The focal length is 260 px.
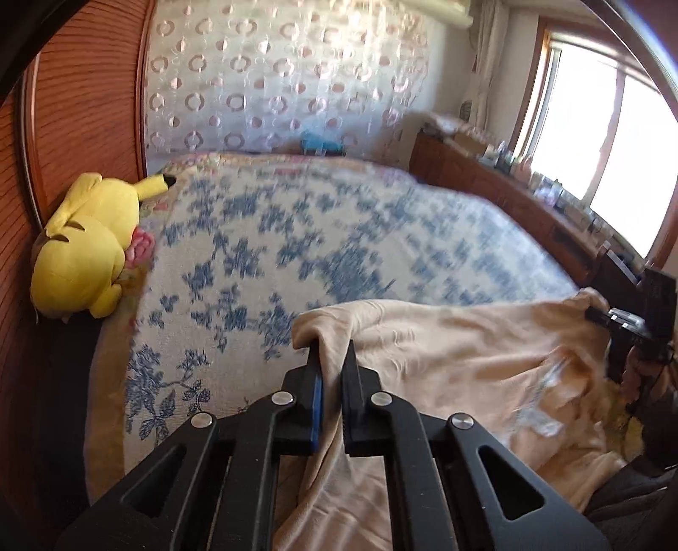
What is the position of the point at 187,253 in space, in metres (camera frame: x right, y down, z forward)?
(-0.135, -0.029, 0.215)

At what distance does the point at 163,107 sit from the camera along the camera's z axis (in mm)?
1252

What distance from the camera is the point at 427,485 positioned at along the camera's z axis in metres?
0.04

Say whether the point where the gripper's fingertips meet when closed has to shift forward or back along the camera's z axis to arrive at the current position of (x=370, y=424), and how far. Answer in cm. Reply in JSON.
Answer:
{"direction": "back", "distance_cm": 6.4}

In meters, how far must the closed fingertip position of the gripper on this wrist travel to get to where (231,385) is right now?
0.07

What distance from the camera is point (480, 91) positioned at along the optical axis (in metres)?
1.44

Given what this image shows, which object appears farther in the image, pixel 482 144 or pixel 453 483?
pixel 482 144

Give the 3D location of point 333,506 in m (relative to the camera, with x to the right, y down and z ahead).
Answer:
(0.000, 0.085, 0.074)

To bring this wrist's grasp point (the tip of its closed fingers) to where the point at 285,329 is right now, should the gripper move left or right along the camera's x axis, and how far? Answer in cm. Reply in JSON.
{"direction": "left", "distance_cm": 3.3}

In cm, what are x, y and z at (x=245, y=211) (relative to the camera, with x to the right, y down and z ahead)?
(-10.1, -8.6, 28.4)

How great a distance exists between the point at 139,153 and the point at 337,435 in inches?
49.01

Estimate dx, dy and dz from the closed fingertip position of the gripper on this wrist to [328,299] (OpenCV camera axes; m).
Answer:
(-0.004, -0.024, 0.076)

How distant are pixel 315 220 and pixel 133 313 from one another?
40.3cm

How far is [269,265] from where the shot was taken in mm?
223

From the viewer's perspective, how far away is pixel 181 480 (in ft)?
0.13

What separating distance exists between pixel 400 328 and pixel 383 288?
82 millimetres

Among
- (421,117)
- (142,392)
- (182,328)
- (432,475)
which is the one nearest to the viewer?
(432,475)

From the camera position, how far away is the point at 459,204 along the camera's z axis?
46.0 centimetres

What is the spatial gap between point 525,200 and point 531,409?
154.0 cm

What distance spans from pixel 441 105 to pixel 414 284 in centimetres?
239.8

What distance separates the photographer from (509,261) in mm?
336

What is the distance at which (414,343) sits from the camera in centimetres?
15.0

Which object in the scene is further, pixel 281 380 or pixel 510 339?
pixel 510 339

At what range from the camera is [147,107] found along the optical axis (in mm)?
1188

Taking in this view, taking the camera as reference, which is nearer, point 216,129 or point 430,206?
point 430,206

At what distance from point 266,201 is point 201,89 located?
5.911 feet

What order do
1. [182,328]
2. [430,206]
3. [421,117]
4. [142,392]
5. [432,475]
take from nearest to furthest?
[432,475], [142,392], [182,328], [430,206], [421,117]
